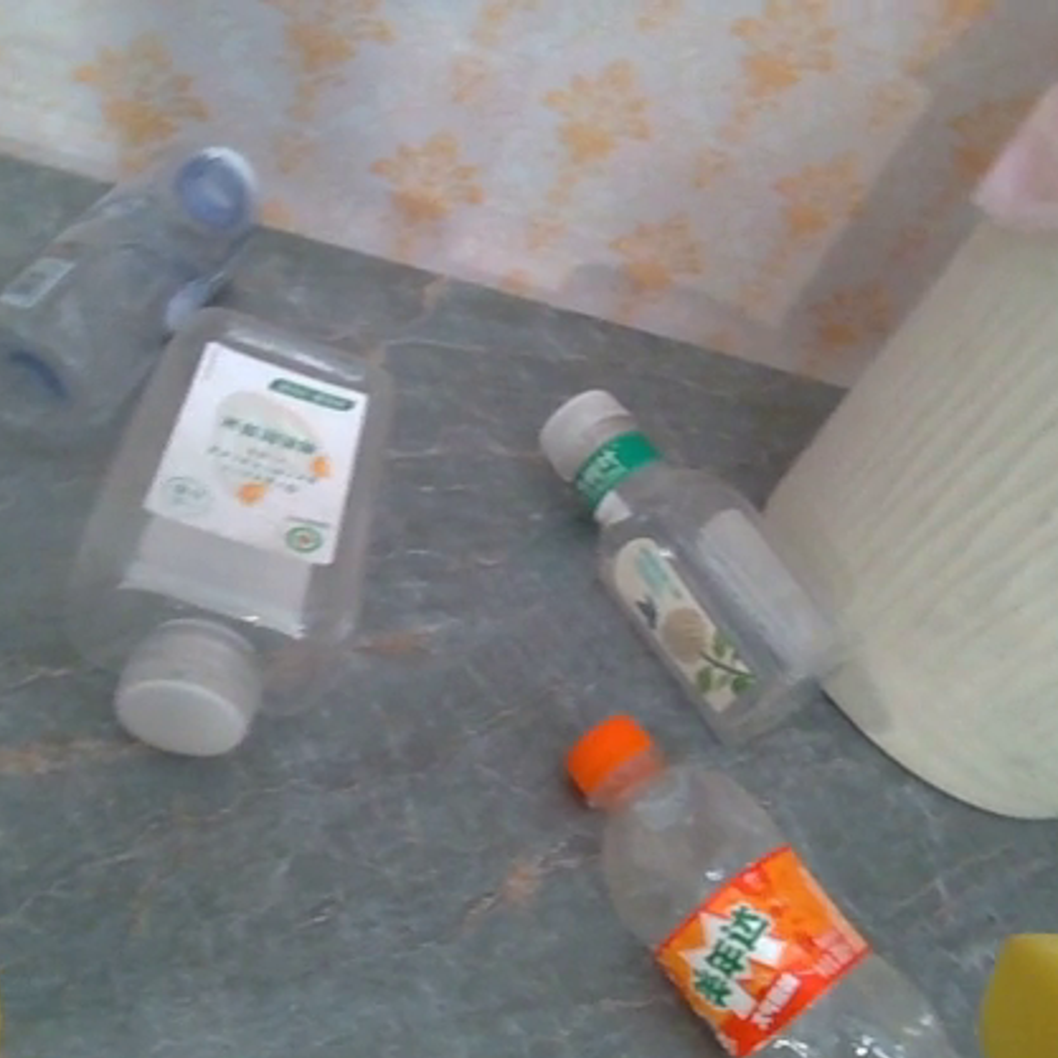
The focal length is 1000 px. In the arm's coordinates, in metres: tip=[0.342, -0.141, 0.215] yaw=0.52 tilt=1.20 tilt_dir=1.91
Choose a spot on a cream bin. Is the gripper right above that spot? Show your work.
Cream bin: at (1046, 559)
Where the gripper would land: below the image
Offset right in the image ≈ 0.258 m
Offset up in the image ≈ 0.217 m
Image right, in the arm's axes = (cos(yaw), sin(yaw)) = (cos(0.52), sin(0.52)) = (0.868, 0.497)
Image up, in the arm's axes = (-sin(yaw), cos(yaw)) = (-0.497, 0.868)
Move = offset right × image right + offset up × image up = 0.258 × (0.868, 0.497) + 0.217 × (-0.497, 0.868) = (0.116, 0.317) m
Target = tip + move = (0.342, -0.141) + (0.116, 0.317) = (0.458, 0.176) m
Length of the move = √(0.116² + 0.317²) = 0.338 m
Lined up (within 0.02 m)? 0.338 ≥ 0.02, so no
